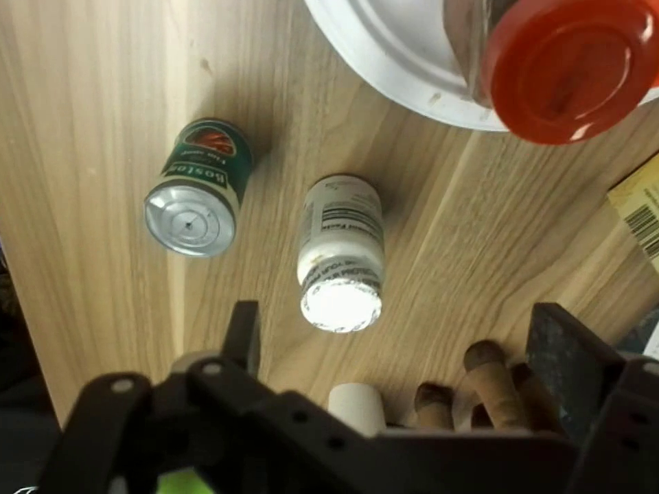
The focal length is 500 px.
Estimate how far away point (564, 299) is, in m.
0.35
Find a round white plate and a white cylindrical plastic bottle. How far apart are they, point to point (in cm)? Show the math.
Round white plate: pixel (385, 33), depth ≈ 22.4 cm
White cylindrical plastic bottle: pixel (340, 272), depth ≈ 23.6 cm
Offset in the image plane ≈ 10.9 cm
Depth offset = 23.6 - 22.4 = 1.2 cm
Total distance = √(offset in the image plane² + depth offset²) = √(10.9² + 1.2²) = 11.0 cm
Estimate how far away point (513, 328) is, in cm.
37.1
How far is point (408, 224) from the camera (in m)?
0.31
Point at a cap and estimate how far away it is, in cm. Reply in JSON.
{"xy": [571, 62], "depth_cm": 13.5}
